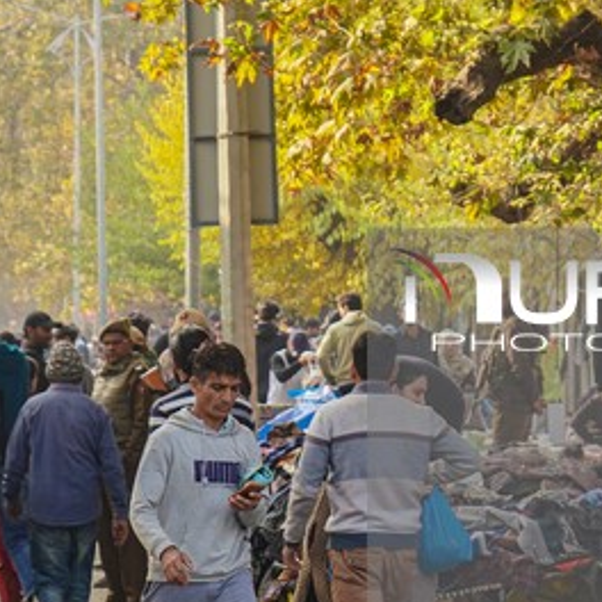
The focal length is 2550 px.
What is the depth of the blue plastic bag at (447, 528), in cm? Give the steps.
Opposite edges: (437, 487), (437, 575)
Actual size: about 39.0 cm
Size in pixels = 575 - 487 = 88 px
Depth = focal length * actual size / size in pixels = 2550 * 39.0 / 88 = 1130.1 cm
